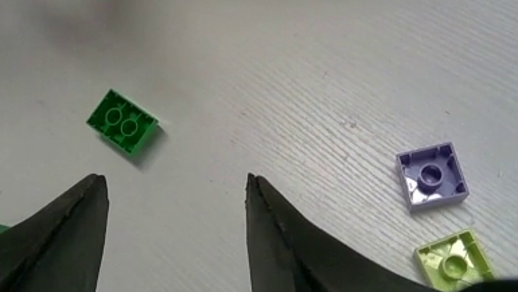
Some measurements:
- Relative to the pale purple lego at [429, 171], is a rightward gripper move in the camera view a move toward or away from it?
- Toward.
- The arm must reach the green brick at [119, 120], starting from the pale purple lego at [429, 171]; which direction across the image is that, left or right?
- Left.
- Does the left side of the frame lie nearer to the green brick at [119, 120] than the right side does?
- Yes.
- In a Cartesian frame with y pointing up over the image, would subtracting the y of the pale purple lego at [429, 171] from the y of the green brick at [119, 120] give a positive or negative number?
- Positive.
